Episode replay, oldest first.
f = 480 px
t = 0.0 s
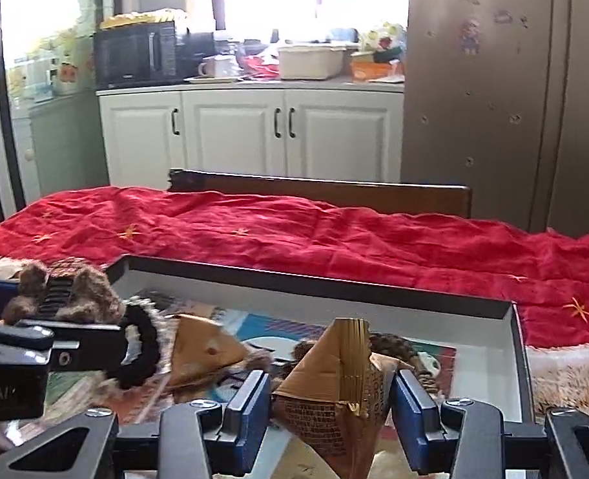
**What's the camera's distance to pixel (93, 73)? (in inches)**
81.6 inches

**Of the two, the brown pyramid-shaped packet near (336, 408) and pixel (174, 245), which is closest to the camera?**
the brown pyramid-shaped packet near (336, 408)

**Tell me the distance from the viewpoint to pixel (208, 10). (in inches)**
83.9 inches

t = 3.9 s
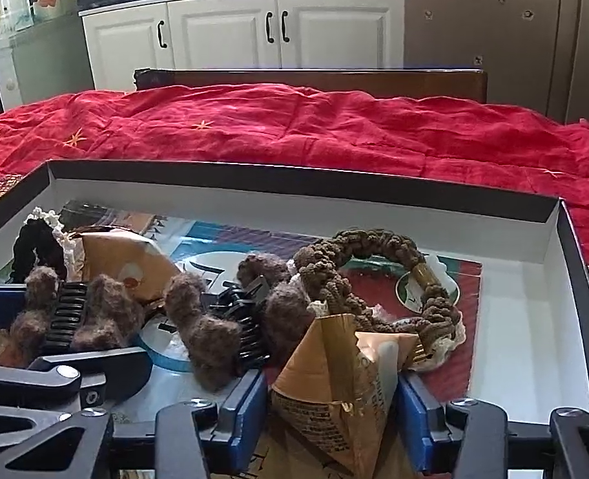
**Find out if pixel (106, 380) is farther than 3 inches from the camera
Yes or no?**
yes

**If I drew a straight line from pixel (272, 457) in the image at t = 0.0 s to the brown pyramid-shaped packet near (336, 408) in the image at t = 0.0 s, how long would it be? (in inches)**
5.7 inches

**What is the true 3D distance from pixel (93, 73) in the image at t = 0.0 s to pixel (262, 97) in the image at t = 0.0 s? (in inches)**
36.9 inches

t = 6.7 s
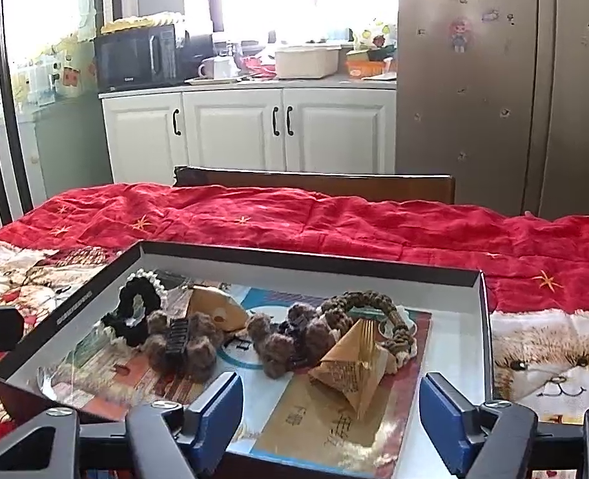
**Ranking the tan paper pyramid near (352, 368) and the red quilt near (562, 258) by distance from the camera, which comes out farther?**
the red quilt

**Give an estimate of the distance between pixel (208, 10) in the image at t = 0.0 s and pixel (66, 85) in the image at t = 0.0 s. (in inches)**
29.9 inches

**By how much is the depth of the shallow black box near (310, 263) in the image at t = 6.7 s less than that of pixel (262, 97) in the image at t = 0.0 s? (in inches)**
53.4 inches

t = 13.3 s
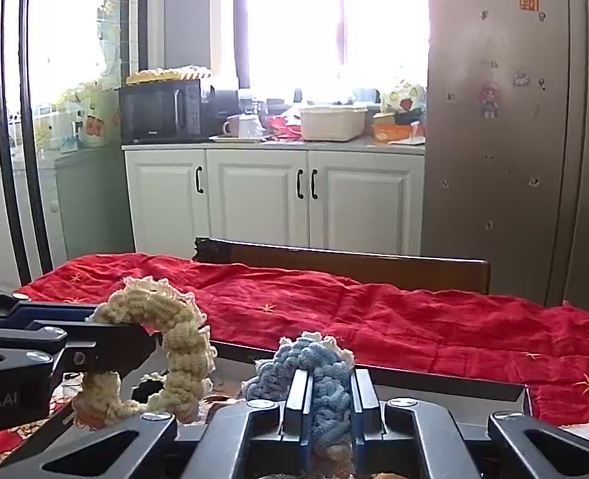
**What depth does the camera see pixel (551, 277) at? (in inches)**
48.6 inches

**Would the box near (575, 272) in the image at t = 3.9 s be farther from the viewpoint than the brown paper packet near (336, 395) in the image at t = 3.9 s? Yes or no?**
yes

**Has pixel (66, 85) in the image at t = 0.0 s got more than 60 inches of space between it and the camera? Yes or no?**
yes

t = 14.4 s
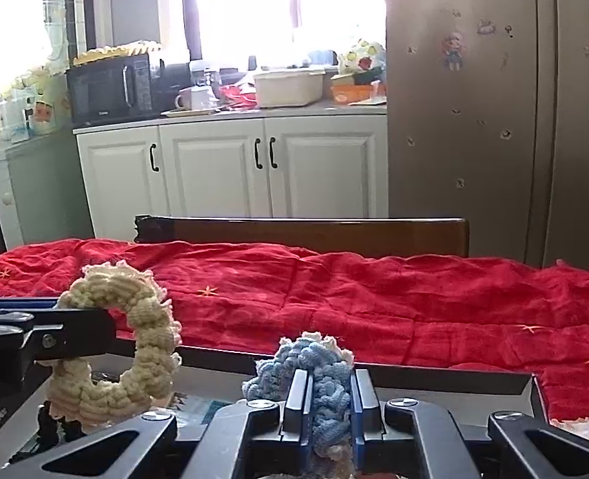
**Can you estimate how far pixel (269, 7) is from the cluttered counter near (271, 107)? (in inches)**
22.9 inches

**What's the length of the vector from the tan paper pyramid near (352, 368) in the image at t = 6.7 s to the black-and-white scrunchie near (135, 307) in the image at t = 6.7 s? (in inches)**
8.0 inches

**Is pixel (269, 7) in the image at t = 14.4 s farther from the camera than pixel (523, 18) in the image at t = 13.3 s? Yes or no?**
yes

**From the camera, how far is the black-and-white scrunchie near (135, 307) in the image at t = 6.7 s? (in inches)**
15.2 inches

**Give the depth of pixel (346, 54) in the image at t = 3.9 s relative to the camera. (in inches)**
61.2 inches

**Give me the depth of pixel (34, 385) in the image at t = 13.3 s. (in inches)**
4.6 inches

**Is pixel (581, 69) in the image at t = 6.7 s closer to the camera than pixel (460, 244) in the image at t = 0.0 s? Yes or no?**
no

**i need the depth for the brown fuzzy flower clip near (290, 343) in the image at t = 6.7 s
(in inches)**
12.3 inches

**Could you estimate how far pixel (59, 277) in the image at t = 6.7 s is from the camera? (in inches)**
18.8 inches

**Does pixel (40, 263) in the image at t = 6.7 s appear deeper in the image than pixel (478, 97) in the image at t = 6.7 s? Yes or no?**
no

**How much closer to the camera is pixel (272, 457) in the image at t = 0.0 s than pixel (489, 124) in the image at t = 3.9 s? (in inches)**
5.3 inches

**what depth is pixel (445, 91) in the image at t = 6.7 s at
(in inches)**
49.6 inches

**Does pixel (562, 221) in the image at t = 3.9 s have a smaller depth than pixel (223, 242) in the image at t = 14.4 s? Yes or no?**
yes

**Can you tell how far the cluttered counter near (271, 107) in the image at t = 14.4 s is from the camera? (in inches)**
69.5 inches

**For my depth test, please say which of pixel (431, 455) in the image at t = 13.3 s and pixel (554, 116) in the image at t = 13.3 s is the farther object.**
pixel (554, 116) in the image at t = 13.3 s

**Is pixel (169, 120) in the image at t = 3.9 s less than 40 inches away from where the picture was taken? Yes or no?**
yes

